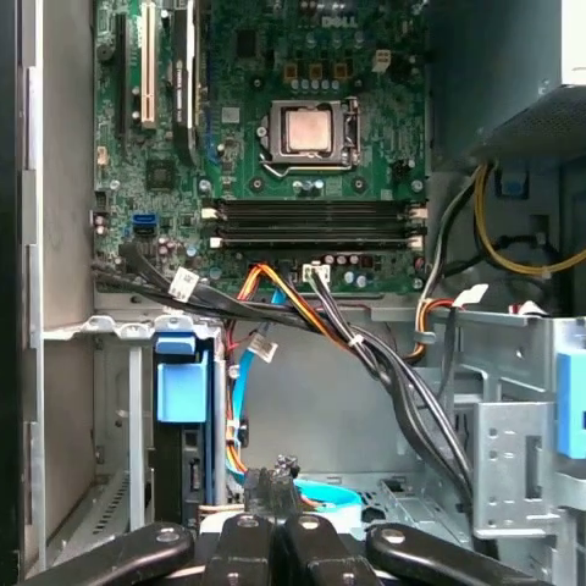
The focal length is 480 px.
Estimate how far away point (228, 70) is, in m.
0.358
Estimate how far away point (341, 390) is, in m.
0.379
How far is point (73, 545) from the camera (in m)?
0.252
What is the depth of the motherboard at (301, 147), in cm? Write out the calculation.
Real size: about 24.3 cm
Edge pixels: (95, 147), (424, 147)
Apparent size = 424 - 95 = 329 px
Distance from the camera = focal length * real size / apparent size = 480 * 24.3 / 329 = 35.5 cm
